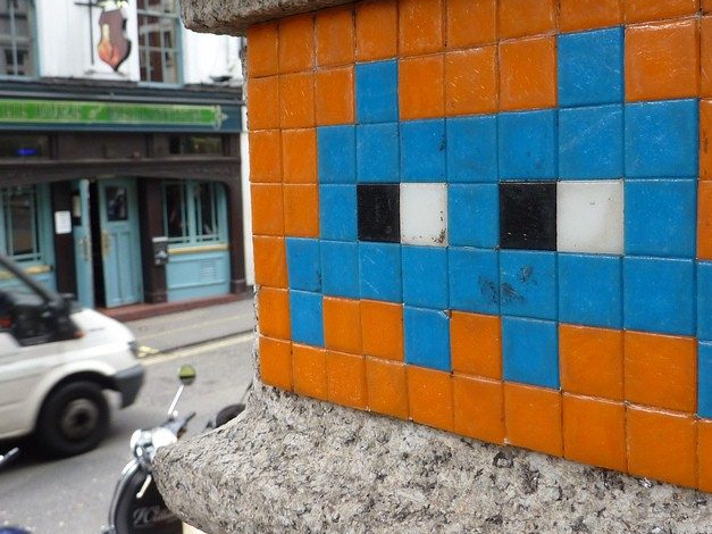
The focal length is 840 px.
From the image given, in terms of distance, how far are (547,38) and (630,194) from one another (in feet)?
0.78

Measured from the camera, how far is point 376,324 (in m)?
1.37

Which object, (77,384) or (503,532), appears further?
(77,384)

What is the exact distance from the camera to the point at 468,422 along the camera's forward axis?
1.25 meters

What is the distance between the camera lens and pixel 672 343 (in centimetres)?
101

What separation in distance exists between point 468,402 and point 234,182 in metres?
16.5

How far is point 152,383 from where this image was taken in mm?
10685

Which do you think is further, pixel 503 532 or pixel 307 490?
pixel 307 490

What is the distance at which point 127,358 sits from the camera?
8188 mm

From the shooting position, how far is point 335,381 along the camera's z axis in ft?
4.76

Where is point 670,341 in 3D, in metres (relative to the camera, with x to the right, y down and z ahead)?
(0.38, 0.09, 1.01)

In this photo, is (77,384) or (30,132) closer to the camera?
(77,384)

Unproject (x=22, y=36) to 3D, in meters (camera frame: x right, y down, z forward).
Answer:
(-5.70, -3.94, 14.65)

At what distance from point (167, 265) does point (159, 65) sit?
396cm

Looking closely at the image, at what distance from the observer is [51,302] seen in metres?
7.65

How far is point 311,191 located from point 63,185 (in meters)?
14.6

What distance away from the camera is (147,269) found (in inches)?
638

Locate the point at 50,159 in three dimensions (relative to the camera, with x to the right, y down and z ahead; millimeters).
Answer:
(-5199, -1838, 14627)

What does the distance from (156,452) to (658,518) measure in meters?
1.00

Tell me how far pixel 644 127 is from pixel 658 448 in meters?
0.40

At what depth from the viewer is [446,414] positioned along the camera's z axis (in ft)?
4.20

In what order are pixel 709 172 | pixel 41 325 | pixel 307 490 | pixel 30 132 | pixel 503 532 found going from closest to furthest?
pixel 709 172
pixel 503 532
pixel 307 490
pixel 41 325
pixel 30 132

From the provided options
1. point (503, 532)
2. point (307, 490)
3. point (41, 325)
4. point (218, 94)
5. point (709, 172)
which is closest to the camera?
point (709, 172)
